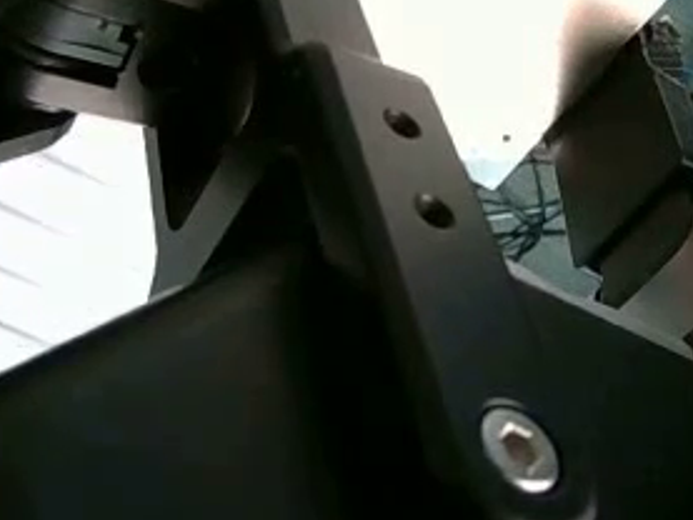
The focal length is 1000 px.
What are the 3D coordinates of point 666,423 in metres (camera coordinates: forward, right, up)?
(0.093, 0.030, -0.015)

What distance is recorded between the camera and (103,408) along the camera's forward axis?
67 millimetres

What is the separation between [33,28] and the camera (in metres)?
0.106

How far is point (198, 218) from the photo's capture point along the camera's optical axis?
111 millimetres

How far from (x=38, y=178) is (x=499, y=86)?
1.126 feet

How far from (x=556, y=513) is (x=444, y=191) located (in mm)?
32

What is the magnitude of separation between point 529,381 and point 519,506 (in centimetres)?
1.2

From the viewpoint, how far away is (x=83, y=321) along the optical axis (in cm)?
52.0

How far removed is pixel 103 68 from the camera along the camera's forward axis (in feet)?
0.365

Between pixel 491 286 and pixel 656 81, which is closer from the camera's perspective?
pixel 491 286

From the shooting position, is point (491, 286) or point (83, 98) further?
point (83, 98)

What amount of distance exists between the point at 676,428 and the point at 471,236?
0.028m

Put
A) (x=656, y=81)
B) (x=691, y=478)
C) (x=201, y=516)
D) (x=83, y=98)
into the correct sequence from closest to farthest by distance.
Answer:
(x=201, y=516)
(x=691, y=478)
(x=83, y=98)
(x=656, y=81)

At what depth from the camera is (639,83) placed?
0.149 meters

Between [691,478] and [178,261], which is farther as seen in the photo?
[178,261]

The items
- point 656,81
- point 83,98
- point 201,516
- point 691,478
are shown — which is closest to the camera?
point 201,516

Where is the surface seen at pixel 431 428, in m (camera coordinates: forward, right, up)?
(0.069, 0.006, -0.012)

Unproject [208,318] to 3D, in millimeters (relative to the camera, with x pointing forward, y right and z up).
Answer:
(78, -11, -4)

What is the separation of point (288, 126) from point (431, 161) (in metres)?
0.015

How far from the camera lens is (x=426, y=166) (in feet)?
0.295

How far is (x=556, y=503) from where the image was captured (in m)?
0.068

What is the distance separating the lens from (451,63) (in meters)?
0.152
